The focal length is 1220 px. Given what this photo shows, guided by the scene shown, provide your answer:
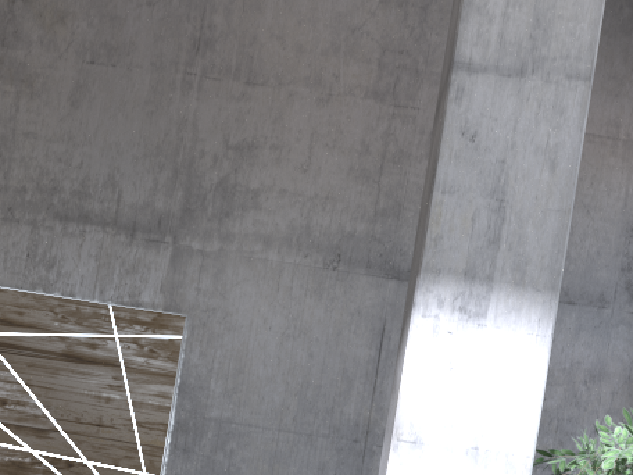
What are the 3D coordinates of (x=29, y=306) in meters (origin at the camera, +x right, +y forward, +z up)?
(-1.63, 6.98, -0.38)

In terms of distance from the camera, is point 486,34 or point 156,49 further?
point 156,49

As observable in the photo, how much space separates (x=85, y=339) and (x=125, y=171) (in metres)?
0.99

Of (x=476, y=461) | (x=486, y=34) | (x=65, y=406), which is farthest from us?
(x=65, y=406)

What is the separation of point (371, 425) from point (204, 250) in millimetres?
1379

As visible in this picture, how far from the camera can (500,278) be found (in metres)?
3.58

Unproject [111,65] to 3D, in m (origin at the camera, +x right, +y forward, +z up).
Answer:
(-1.18, 7.37, 0.96)

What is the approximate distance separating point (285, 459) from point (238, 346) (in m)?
0.70

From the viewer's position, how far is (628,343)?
22.9 ft

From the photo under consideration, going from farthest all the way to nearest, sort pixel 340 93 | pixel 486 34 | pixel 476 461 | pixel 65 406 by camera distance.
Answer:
1. pixel 340 93
2. pixel 65 406
3. pixel 486 34
4. pixel 476 461

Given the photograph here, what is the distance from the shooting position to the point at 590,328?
23.0 ft

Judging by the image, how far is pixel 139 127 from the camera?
728 cm

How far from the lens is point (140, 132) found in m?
7.27

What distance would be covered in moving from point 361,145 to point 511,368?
3859 mm

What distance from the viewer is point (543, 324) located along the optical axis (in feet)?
11.6

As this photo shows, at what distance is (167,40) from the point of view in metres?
7.41

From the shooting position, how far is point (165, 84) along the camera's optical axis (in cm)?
735

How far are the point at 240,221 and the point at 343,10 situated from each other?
134cm

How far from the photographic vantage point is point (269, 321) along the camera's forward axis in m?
7.00

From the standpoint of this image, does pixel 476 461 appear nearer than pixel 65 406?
Yes

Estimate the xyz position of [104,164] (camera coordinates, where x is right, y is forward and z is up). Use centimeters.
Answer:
(-122, 723, 41)

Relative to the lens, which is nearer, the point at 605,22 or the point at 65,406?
the point at 65,406

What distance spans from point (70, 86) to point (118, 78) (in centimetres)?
28
